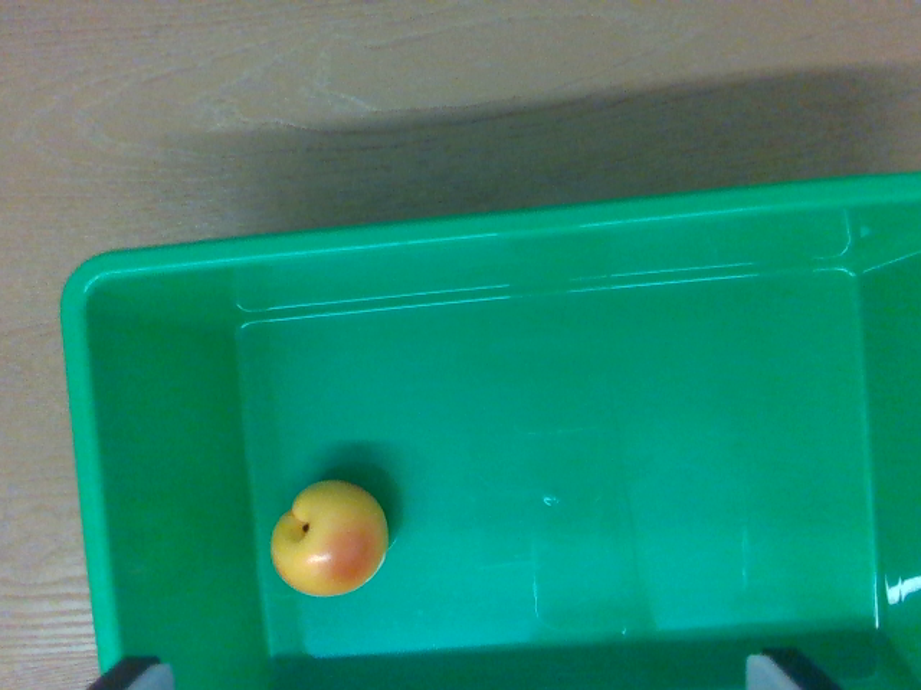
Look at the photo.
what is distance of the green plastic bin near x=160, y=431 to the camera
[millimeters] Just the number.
426
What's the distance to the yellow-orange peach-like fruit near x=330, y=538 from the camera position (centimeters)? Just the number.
45.0
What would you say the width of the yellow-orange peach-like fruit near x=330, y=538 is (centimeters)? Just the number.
6.1
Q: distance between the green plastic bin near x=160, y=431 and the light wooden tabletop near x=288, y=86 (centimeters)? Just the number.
20.4
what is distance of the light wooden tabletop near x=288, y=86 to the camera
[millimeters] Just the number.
493
